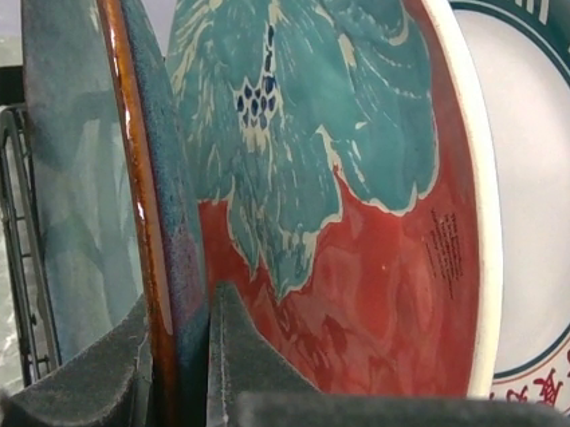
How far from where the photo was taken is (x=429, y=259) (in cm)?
15.3

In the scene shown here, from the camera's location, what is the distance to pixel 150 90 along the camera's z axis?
0.336 feet

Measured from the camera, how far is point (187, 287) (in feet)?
0.338

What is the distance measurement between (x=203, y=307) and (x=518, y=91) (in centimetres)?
15.0

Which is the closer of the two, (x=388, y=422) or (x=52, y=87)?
(x=388, y=422)

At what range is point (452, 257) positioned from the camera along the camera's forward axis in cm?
14.2

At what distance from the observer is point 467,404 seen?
35 millimetres

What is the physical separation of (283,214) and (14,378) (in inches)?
12.38

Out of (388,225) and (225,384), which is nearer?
(225,384)

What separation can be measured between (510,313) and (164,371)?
167 mm

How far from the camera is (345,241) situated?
19.2 cm

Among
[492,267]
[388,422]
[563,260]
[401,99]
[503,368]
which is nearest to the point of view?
[388,422]

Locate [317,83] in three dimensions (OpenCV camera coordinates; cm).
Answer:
(1.0, -4.3, 19.8)

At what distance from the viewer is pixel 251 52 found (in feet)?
0.766

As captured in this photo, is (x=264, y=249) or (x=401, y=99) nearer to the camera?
(x=401, y=99)

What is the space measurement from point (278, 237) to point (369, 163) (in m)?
0.067

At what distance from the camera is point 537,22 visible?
7.77 inches

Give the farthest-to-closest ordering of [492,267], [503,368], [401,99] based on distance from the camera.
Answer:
[503,368], [401,99], [492,267]

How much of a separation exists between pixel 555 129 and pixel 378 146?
0.065 meters

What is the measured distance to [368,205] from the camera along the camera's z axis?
0.592ft

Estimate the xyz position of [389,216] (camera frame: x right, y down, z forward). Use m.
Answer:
(0.029, 0.001, 0.170)

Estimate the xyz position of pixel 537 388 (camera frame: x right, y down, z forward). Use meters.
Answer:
(0.086, 0.061, 0.211)
